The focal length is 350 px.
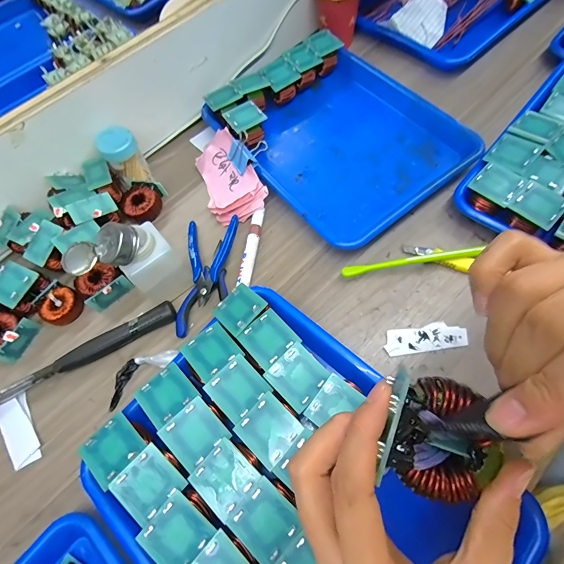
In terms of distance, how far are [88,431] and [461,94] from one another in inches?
28.81

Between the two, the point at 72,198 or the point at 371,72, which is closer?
the point at 72,198

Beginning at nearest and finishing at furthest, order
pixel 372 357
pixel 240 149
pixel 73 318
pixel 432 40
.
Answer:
pixel 372 357, pixel 73 318, pixel 240 149, pixel 432 40

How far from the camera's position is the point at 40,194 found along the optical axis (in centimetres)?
43.8

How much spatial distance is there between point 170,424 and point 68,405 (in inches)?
5.88

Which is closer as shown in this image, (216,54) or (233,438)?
(233,438)

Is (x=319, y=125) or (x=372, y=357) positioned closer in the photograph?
(x=372, y=357)

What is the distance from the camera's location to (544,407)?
0.107 m

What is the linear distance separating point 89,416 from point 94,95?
37.6 centimetres

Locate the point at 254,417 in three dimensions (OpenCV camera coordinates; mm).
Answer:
(-24, 117, 302)

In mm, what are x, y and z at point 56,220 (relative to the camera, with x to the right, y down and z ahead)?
(-269, -74, 415)

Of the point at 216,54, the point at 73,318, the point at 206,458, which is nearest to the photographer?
the point at 206,458

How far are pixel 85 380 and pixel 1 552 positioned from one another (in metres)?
0.160

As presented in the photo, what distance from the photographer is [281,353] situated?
1.057 ft

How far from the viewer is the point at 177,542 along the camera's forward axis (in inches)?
10.60

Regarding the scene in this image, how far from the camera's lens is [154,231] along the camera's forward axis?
360mm

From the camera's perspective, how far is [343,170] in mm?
483

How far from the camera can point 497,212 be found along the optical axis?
0.388 m

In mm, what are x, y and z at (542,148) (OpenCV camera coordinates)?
(295, -151, 395)

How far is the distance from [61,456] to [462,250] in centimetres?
47.4

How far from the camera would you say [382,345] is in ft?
1.203

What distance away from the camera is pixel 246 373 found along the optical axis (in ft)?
1.048

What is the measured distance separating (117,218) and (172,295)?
141 millimetres
